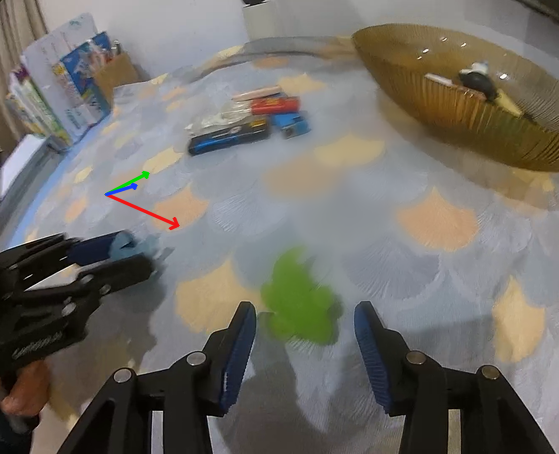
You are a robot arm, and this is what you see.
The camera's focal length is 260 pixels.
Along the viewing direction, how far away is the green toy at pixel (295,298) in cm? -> 13.0 cm.
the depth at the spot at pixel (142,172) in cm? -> 24.6 cm.
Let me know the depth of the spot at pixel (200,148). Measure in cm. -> 22.8 cm.
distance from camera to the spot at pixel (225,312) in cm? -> 13.5 cm.
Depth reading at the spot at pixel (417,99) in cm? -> 14.2 cm.
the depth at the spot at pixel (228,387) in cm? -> 6.7 cm.
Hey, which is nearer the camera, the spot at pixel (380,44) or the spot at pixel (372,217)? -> The spot at pixel (372,217).
